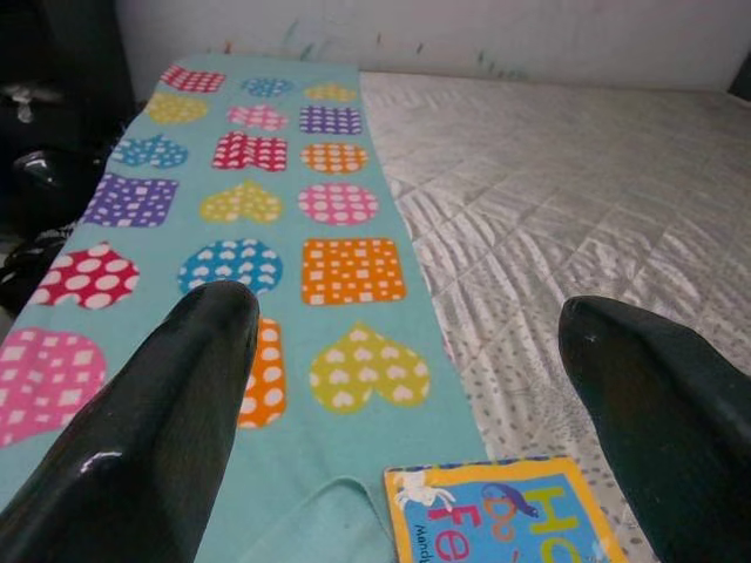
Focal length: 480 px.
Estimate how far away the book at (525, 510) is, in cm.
42.1
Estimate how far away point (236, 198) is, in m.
0.753
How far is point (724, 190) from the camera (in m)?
0.975
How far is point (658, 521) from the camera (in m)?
0.072
